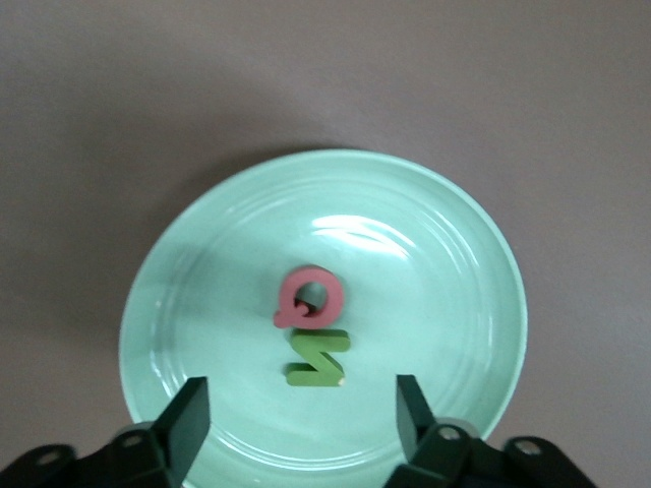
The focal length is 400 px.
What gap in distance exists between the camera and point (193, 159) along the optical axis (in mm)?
180

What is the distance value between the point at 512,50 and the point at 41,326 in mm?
264

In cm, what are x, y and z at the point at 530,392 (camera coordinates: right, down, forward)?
(12.4, 9.1, 24.0)

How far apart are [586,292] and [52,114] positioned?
29.0 cm

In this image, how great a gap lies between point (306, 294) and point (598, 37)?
196mm

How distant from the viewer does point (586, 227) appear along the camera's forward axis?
8.65 inches

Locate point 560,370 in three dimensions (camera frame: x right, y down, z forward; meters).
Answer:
(0.143, 0.077, 0.239)

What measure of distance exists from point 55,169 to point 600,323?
0.304 meters

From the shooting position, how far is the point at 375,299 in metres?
0.205

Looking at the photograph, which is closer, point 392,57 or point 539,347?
point 392,57

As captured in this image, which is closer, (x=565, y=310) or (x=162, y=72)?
(x=162, y=72)

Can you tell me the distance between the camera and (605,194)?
21.7 centimetres

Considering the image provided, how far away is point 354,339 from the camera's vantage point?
8.22 inches

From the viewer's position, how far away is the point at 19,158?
16.9 cm

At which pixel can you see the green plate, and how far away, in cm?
(448,255), 20.0 cm

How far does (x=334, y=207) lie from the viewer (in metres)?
0.188

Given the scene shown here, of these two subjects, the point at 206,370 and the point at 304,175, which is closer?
the point at 304,175

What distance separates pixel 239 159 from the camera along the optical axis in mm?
183
